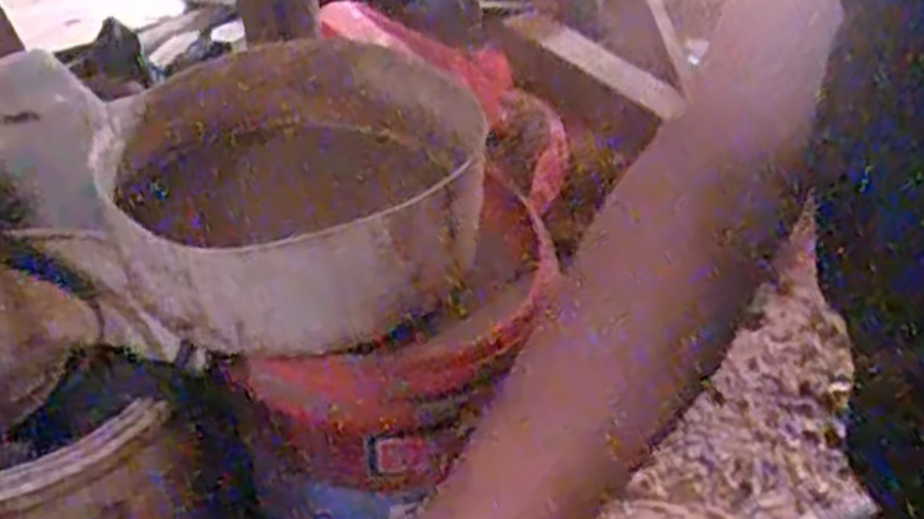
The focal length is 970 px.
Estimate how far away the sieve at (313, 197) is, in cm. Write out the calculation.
Edges: (92, 179), (484, 179)
True size ≈ 19.1 cm
Apparent size = 484 - 92 = 392 px
Distance from the camera = focal length · true size / apparent size = 970 · 19.1 / 392 = 47.3 cm
